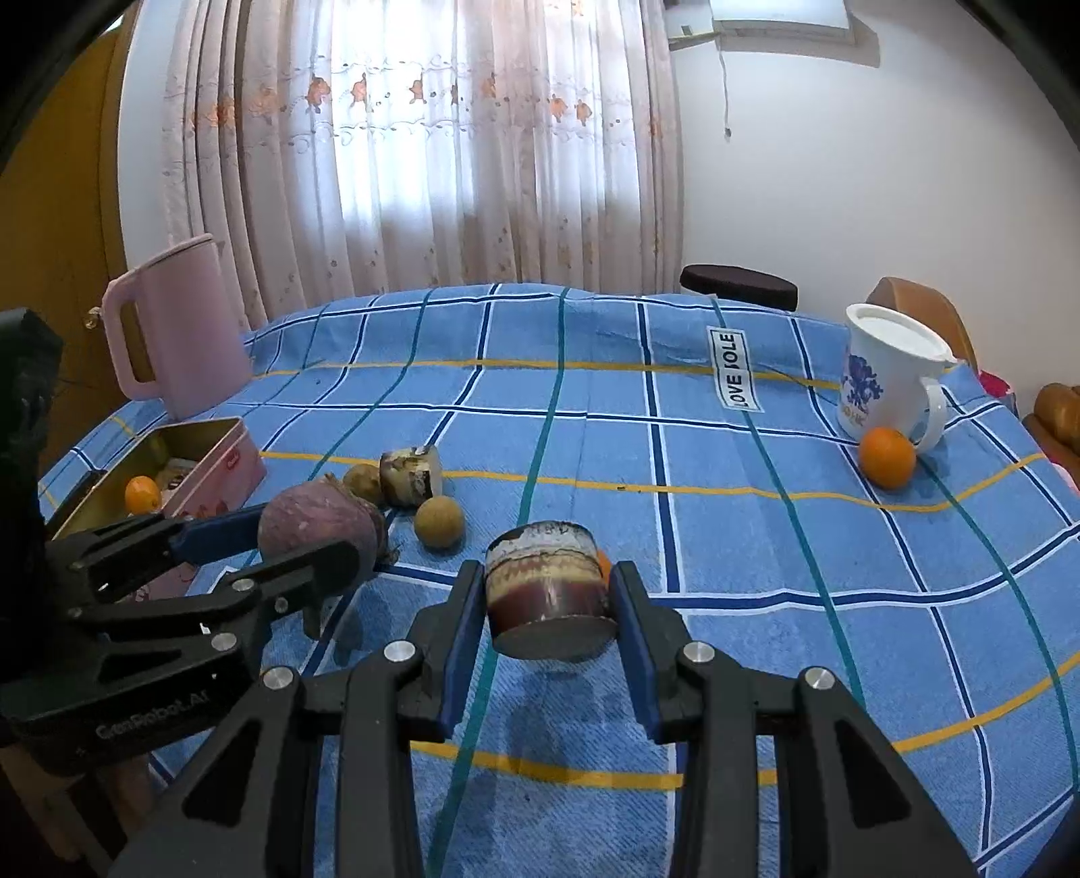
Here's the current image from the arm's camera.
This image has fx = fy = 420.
Question: Give the position of the white mug in the camera frame (x right, y down, z forward), in m.
Answer: (0.249, -0.063, 0.222)

Question: Estimate the camera-relative 3D coordinates of the short brown-and-cream cut cylinder. Units: m. Axes: x right, y down, z forward.
Answer: (0.001, 0.029, 0.101)

